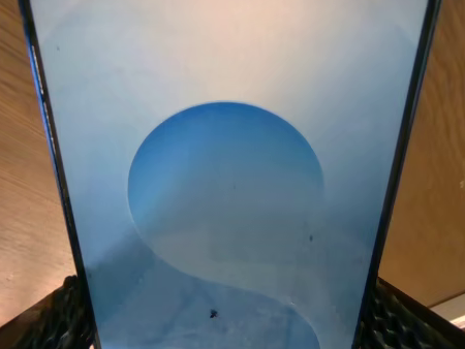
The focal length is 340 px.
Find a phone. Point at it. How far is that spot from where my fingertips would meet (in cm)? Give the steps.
Where the fingertips would meet: at (225, 295), depth: about 9.5 cm
Phone: at (226, 95), depth: about 6.9 cm
Forward = object depth - fingertip depth = 6.9 - 9.5 = -2.6 cm
Right of the fingertips: about 0.1 cm
Down from the fingertips: about -5.0 cm
Total distance = sqrt(forward^2 + right^2 + down^2) = sqrt((-2.6)^2 + 0.1^2 + (-5.0)^2) = 5.6 cm
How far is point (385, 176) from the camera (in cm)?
7.4
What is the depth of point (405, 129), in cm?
7.0
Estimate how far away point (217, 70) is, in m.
0.07
